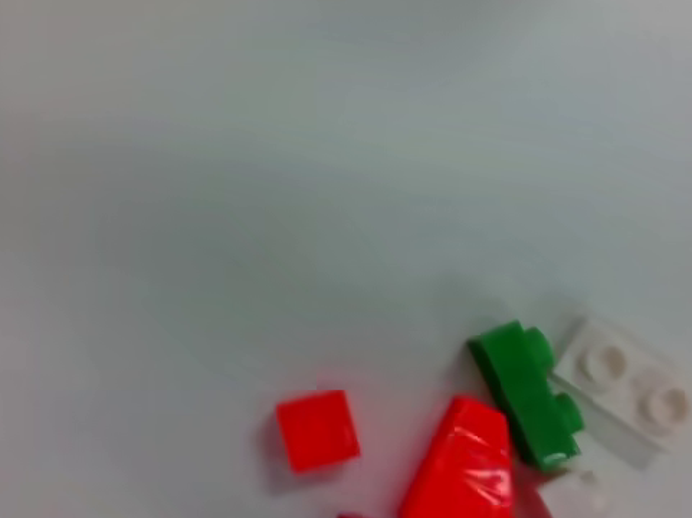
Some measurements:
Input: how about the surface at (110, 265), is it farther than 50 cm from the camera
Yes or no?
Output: no
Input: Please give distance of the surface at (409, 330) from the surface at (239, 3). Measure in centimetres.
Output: Approximately 8.5 cm.
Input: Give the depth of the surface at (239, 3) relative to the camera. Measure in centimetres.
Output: Depth: 20.6 cm.
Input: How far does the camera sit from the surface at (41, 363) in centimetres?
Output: 19.5 cm, roughly.
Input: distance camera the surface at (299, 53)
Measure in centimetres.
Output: Its depth is about 20.4 cm.
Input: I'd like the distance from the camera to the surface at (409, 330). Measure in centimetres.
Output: It's 19.7 cm away.
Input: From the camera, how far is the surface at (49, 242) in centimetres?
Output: Roughly 19.8 cm from the viewpoint.
